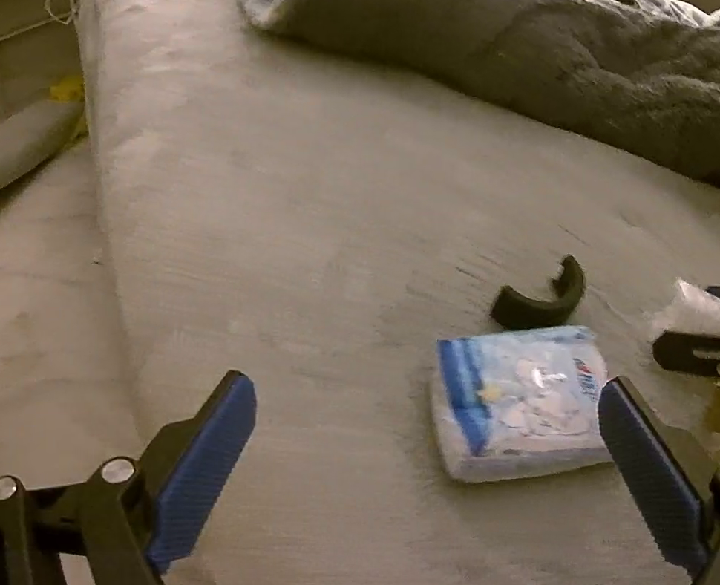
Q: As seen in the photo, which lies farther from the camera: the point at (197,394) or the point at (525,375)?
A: point at (197,394)
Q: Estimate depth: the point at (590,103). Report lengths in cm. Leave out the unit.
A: 30.3
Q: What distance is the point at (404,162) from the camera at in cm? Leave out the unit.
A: 28.3
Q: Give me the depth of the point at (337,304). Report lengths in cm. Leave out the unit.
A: 20.9
